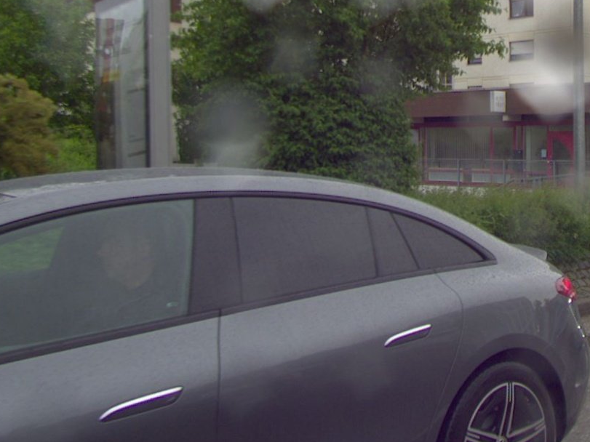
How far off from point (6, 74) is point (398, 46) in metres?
4.49

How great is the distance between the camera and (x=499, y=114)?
29.5 meters

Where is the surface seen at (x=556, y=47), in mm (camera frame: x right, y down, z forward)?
(16386, -10471, 42950)

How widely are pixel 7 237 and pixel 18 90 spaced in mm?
6214

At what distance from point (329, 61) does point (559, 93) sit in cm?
2002

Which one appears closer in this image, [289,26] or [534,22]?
[289,26]

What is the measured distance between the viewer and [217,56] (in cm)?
833

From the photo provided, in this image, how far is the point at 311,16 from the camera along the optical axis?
8.01 m

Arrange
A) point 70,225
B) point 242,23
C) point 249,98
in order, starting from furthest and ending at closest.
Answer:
point 249,98, point 242,23, point 70,225

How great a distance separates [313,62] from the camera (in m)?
8.14

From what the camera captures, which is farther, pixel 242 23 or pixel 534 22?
pixel 534 22

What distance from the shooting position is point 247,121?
29.8 ft

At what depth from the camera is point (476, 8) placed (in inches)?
321

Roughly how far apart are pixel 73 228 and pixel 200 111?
23.0ft

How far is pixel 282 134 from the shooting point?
27.0ft

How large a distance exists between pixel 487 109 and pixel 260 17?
72.4 feet

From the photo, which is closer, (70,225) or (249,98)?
(70,225)

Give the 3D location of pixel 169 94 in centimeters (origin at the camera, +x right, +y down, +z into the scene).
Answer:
(-101, -101, 610)

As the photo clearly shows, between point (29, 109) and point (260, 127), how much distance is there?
2407 millimetres

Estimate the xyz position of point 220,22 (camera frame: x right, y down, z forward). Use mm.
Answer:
(-850, -2232, 8524)

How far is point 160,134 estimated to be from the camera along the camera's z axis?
20.0 ft

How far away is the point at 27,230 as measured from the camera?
2.25 meters

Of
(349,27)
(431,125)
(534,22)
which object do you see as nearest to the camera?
(349,27)
